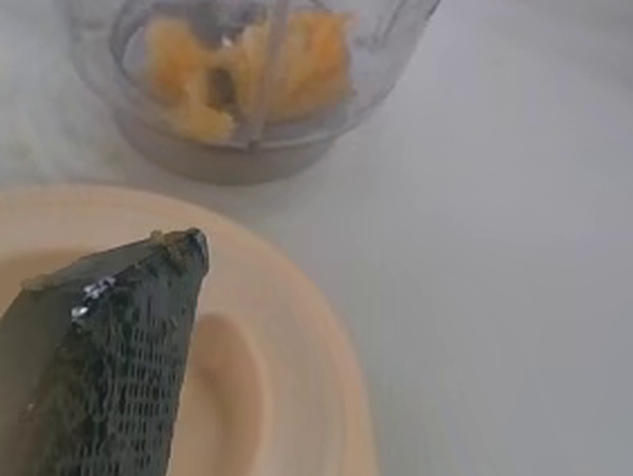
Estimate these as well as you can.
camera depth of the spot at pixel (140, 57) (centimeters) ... 23.4
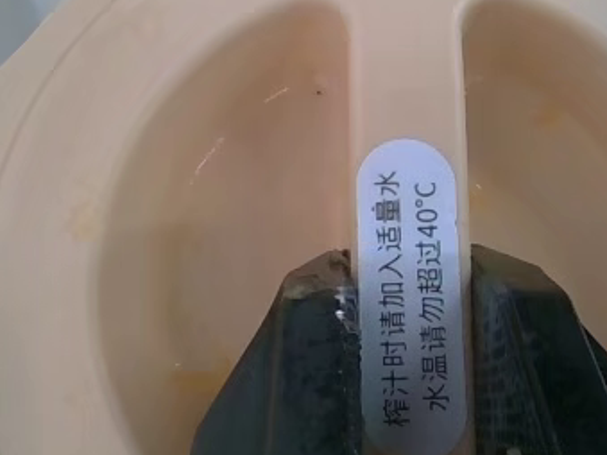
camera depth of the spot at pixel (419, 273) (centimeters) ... 8.8
